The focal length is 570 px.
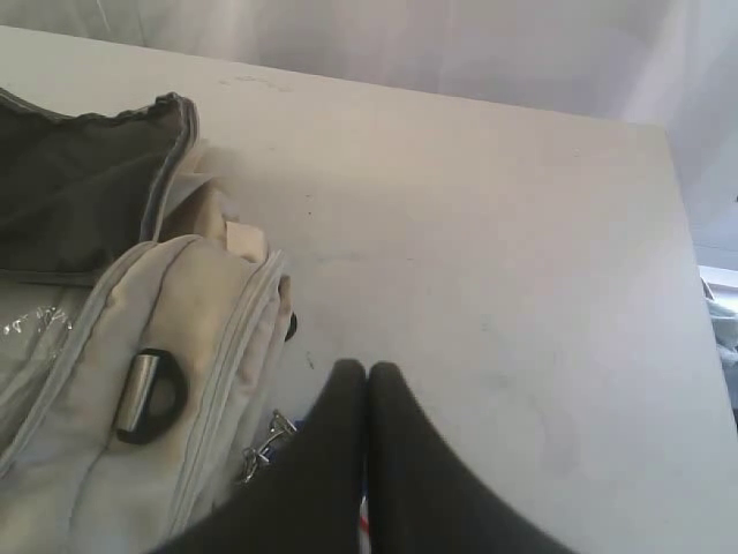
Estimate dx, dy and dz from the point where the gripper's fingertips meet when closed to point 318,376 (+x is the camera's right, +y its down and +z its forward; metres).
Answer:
(-0.038, 0.067, 0.333)

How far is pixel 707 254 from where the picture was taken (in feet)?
2.93

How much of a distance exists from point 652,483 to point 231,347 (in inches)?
12.65

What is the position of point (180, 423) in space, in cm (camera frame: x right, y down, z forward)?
(-9.7, 8.9, 29.7)

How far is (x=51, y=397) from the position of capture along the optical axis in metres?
0.28

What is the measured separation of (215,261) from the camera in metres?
0.33

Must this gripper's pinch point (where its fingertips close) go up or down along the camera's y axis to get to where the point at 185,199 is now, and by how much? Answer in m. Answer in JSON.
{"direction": "up", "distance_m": 0.071}

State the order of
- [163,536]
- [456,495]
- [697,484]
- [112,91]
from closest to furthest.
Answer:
1. [456,495]
2. [163,536]
3. [697,484]
4. [112,91]

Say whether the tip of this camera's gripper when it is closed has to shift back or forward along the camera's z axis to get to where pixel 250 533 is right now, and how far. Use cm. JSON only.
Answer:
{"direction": "back", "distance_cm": 5.9}

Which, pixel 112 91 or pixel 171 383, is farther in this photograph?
pixel 112 91

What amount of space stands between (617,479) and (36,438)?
0.38 m

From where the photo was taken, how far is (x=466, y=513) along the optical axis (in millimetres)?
68

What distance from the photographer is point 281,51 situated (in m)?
0.73

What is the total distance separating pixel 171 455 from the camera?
0.29 m

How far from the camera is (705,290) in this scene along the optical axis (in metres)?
0.56

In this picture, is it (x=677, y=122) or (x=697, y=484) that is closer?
(x=697, y=484)

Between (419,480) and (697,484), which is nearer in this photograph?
(419,480)

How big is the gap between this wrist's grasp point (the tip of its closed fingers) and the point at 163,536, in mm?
208

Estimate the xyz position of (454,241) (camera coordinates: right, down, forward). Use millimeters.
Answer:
(83, -10, 540)

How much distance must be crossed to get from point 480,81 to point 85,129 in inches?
18.14

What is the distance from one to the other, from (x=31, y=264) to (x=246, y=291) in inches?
6.87

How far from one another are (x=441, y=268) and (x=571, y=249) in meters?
0.13

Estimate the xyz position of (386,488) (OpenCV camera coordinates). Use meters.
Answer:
(0.003, 0.031, 0.075)

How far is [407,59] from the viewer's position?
2.339 feet

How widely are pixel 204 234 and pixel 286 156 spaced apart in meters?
0.23

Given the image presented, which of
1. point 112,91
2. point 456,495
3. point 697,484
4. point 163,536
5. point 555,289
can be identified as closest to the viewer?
point 456,495

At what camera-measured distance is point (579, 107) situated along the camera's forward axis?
0.73m
